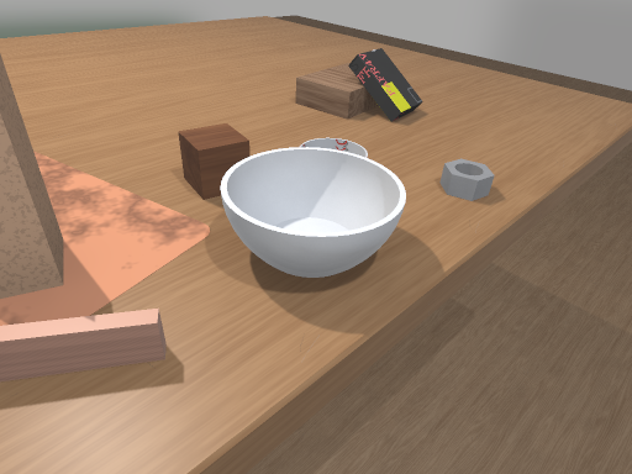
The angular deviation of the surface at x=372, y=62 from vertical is 53 deg.
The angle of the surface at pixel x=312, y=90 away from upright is 0 deg.
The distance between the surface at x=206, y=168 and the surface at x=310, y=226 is 3 inches.
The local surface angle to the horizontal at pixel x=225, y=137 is 0 deg.
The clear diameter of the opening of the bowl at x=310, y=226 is 4 inches.
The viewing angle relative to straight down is 55 deg.
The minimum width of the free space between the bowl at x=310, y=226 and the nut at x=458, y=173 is 3 inches.
